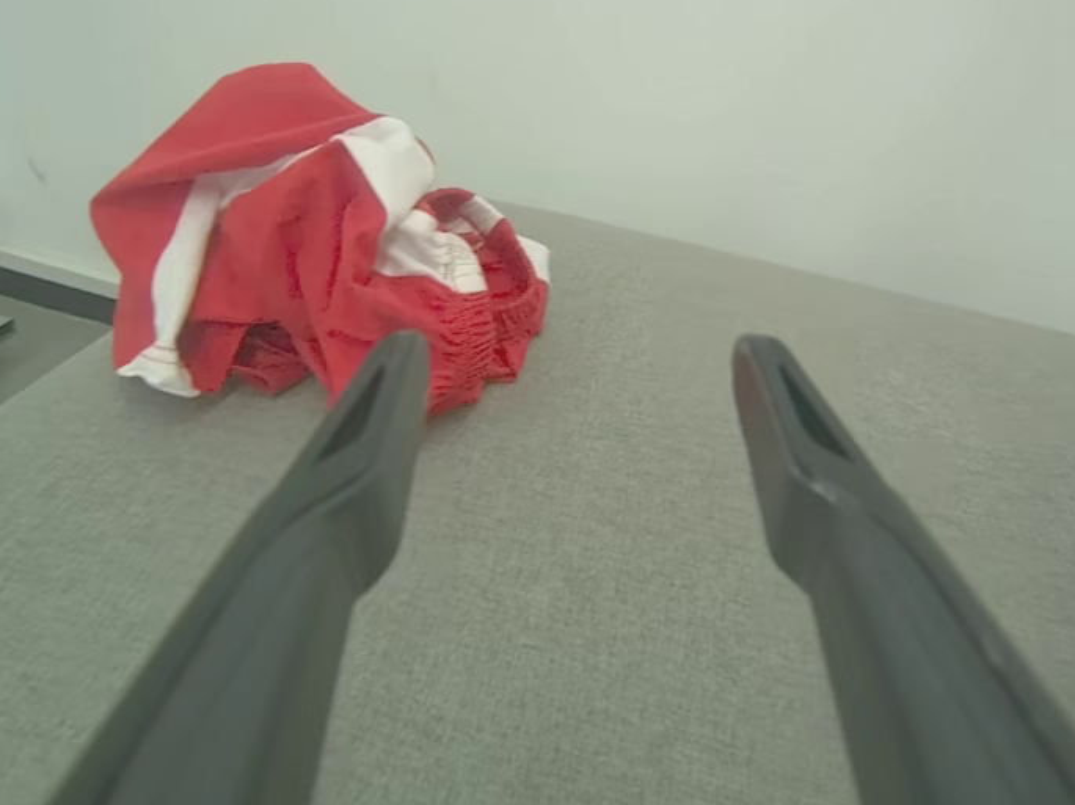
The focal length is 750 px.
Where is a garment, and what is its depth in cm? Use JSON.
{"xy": [291, 242], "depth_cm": 27.7}
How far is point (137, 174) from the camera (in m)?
0.30
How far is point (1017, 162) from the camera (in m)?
0.60
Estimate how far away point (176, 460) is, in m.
0.28
